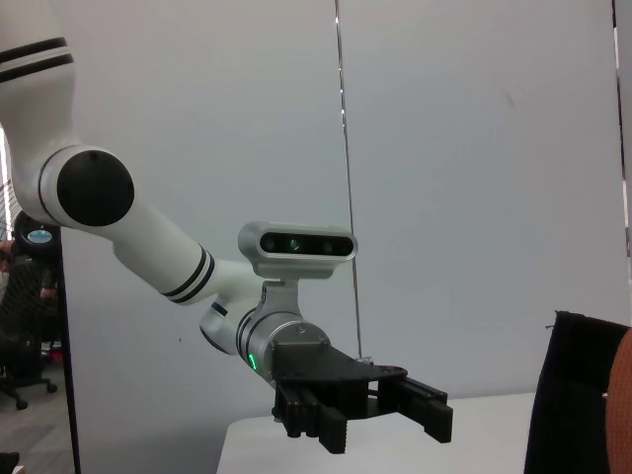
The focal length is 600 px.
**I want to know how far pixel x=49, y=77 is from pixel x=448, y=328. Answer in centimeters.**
It comes to 65.1 centimeters.

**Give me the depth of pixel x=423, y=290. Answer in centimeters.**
88.2 centimeters.

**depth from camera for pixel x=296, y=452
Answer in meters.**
Close to 0.737 meters.

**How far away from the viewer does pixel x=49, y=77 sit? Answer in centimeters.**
42.1 centimeters or so.

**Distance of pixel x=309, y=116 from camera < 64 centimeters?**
Nope

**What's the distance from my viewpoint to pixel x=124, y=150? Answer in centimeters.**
Depth: 82.3 centimeters.

